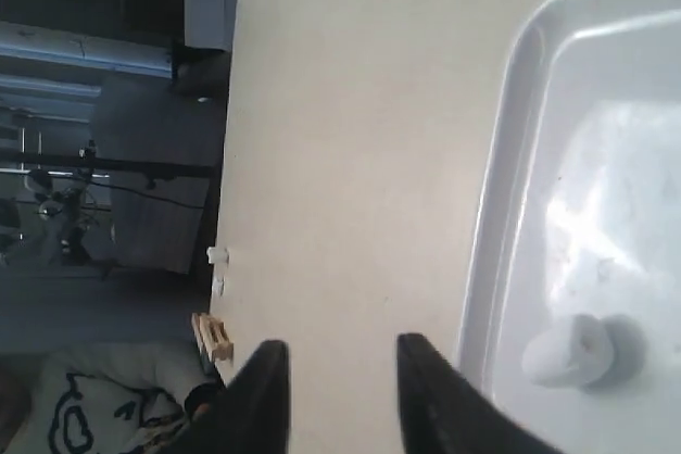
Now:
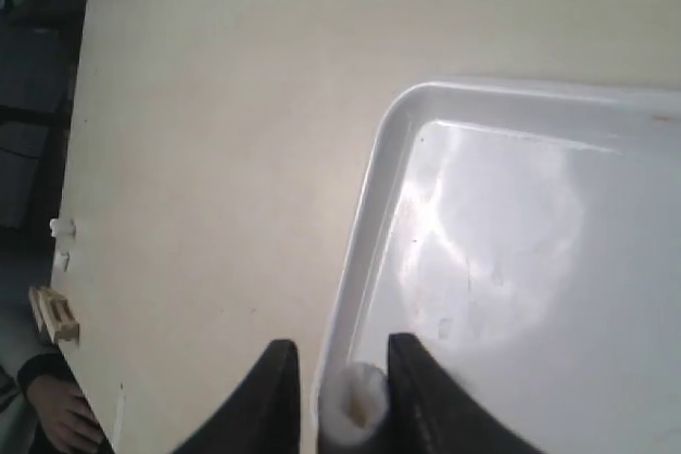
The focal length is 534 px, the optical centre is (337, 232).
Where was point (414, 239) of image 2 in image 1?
[558, 177]
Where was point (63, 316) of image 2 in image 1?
[219, 337]
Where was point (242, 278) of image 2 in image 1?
[374, 267]
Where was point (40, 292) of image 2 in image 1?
[201, 317]
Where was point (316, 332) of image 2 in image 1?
[452, 307]
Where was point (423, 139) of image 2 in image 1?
[558, 62]
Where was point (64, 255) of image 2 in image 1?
[220, 281]
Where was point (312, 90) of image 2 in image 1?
[434, 56]
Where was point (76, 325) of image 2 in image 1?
[230, 344]
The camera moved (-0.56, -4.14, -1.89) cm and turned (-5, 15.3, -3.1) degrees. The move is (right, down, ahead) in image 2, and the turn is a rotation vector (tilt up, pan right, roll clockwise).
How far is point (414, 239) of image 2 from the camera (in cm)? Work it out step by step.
Same point in image 1: (558, 177)
Lens distortion: small
With the camera's turn undone = (558, 177) rotated by (5, -15.3, 3.1) degrees = (409, 142)
Disparity in y = 142 - 239 = -97 px
Pixels from centre = 142 - 232 = -90 px
Depth = (focal length * move down - pixels from centre * move ahead) / disparity = (534 * (-4.14) - (-90) * (-1.89)) / (-97) = (-2210.76 - 170.1) / (-97) = -2380.86 / (-97) = 24.5 cm
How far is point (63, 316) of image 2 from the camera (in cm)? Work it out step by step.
Same point in image 1: (219, 337)
Lens distortion: small
With the camera's turn undone = (219, 337) rotated by (5, -15.3, 3.1) degrees = (54, 286)
Disparity in y = 286 - 316 = -30 px
Pixels from centre = 286 - 232 = 54 px
Depth = (focal length * move down - pixels from centre * move ahead) / disparity = (534 * (-4.14) - 54 * (-1.89)) / (-30) = (-2210.76 - (-102.06)) / (-30) = -2108.7 / (-30) = 70.3 cm
